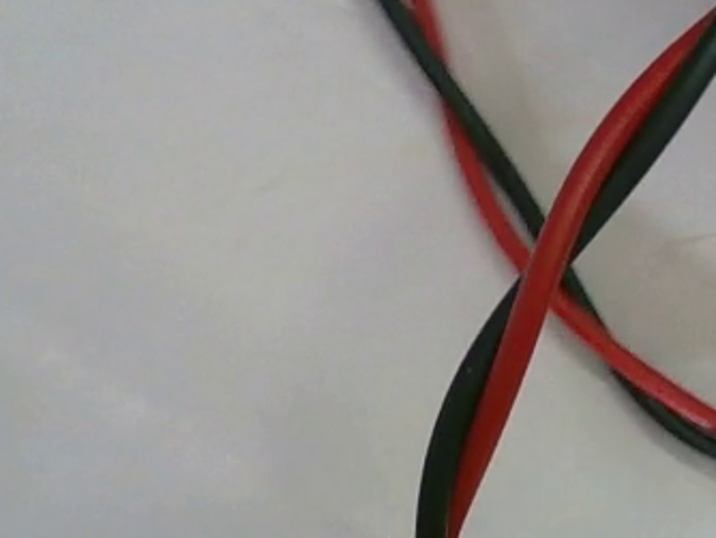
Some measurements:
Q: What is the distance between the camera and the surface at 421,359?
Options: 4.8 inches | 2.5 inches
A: 4.8 inches
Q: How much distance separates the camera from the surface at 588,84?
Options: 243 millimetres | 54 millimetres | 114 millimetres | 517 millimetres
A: 114 millimetres
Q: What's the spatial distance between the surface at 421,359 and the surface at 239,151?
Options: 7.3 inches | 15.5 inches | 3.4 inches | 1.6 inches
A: 1.6 inches
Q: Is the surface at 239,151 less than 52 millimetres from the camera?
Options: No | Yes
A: No
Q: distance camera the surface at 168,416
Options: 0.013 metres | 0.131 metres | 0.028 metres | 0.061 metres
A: 0.131 metres
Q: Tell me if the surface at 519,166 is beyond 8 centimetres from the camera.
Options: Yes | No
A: Yes
